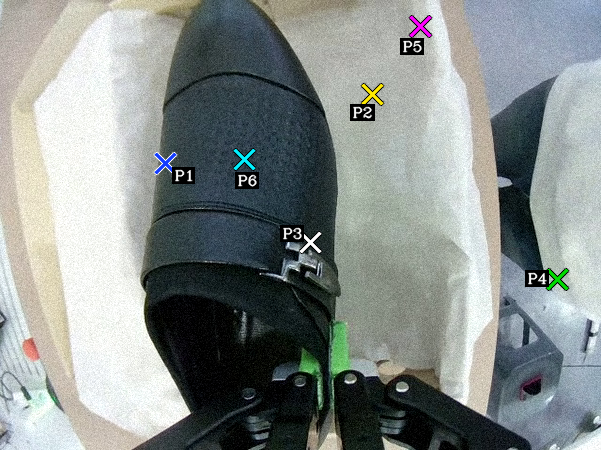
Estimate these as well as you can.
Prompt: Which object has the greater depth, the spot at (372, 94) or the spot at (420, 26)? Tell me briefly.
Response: the spot at (372, 94)

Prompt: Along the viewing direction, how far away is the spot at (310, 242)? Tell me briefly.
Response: 133 mm, roughly.

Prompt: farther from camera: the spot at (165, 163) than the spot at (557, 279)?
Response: Nope.

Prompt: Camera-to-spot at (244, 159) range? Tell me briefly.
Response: I'd estimate 126 mm.

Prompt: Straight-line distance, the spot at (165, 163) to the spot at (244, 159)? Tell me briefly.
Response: Around 36 mm.

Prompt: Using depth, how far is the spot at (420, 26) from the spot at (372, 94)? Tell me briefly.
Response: That's roughly 82 mm.

